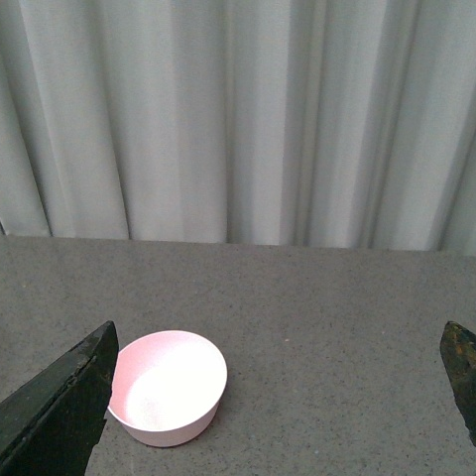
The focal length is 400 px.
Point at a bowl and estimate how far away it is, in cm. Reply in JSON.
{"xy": [172, 372], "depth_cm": 44.9}
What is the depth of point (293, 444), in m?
0.379
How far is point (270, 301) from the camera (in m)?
0.560
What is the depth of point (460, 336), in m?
0.092
